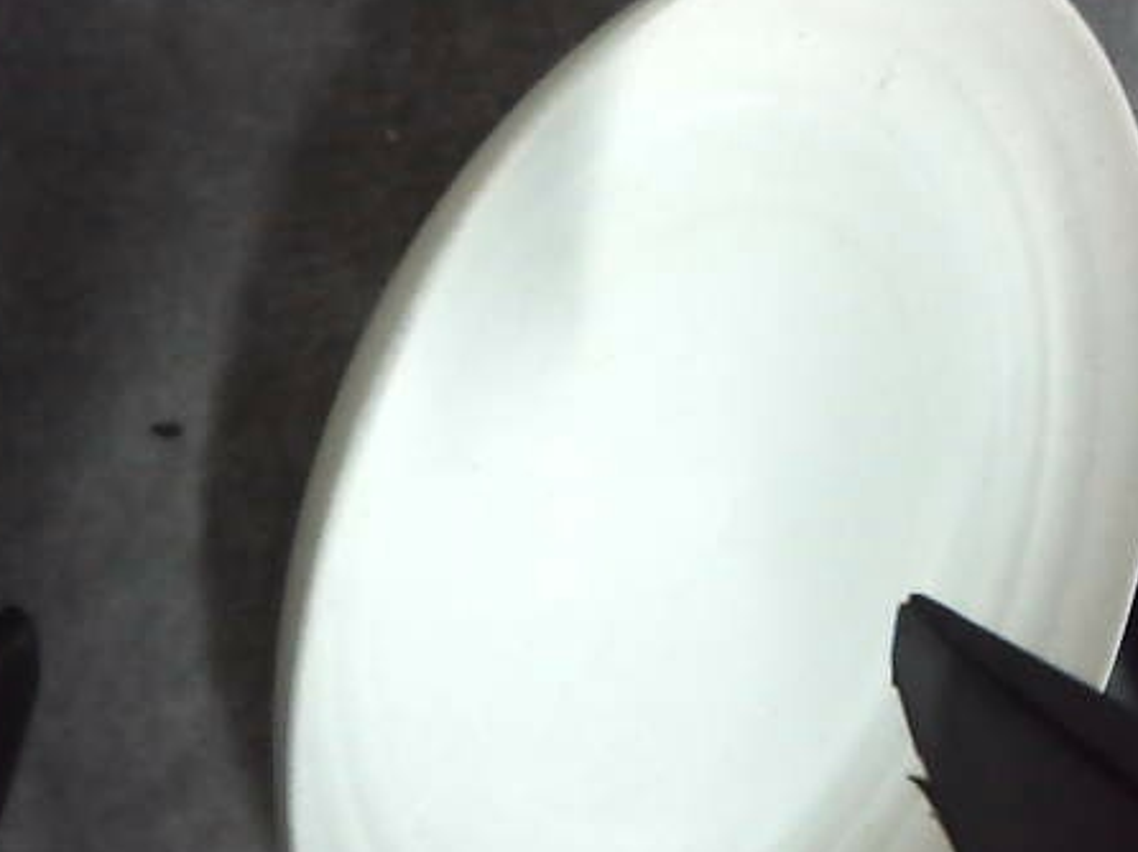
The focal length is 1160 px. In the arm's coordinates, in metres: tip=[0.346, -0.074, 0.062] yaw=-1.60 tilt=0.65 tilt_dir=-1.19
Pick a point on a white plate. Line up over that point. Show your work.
White plate: pixel (733, 460)
Where the gripper would land: (295, 543)
Gap right in the image ≈ 0.085 m
Gap up in the image ≈ 0.001 m
Image right, in the arm's axes = (cos(yaw), sin(yaw)) = (cos(-1.60), sin(-1.60)) = (-0.029, -1.000)
Image up, in the arm's axes = (-sin(yaw), cos(yaw)) = (1.000, -0.029)
Move = gap right × image right + gap up × image up = 0.085 × (-0.029, -1.000) + 0.001 × (1.000, -0.029) = (-0.001, -0.085) m
New position = tip + move = (0.346, -0.074) + (-0.001, -0.085) = (0.345, -0.159) m
Distance to move = √((-0.001)² + (-0.085)²) = 0.085 m
Lined up before the move (within 0.02 m)? 0.085 ≥ 0.02, so no
